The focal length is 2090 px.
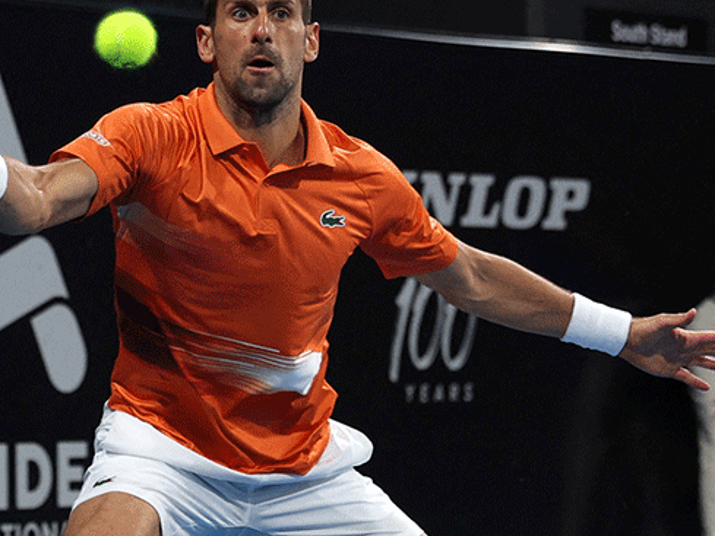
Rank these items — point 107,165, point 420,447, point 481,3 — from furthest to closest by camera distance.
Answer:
point 481,3 → point 420,447 → point 107,165

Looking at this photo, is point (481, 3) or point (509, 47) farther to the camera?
point (481, 3)

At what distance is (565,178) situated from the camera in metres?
9.22

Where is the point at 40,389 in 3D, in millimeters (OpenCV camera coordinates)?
(-1179, 450, 7727)

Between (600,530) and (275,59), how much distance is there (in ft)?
17.9

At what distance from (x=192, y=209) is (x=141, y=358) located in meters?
0.36

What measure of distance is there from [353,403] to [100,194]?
450 centimetres

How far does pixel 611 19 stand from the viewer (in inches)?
434

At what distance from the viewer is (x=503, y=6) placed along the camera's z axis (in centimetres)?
1073

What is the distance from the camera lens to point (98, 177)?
13.3 feet

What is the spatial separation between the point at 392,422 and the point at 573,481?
1069mm

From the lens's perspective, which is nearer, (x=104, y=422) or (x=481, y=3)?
(x=104, y=422)

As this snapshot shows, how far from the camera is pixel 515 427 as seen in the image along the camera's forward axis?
357 inches

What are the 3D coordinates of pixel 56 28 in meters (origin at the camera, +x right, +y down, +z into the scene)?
(-1.13, -0.90, 7.87)

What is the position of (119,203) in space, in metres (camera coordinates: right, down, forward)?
(-0.49, -0.13, 4.28)

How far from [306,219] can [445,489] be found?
4.54 metres

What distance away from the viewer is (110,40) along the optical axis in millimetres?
7988

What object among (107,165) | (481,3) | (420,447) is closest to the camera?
(107,165)

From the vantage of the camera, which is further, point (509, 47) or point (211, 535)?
point (509, 47)

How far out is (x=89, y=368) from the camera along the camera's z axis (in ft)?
25.9

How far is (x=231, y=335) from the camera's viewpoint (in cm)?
434

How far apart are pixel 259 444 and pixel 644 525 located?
5.46m

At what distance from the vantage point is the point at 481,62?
8989 mm
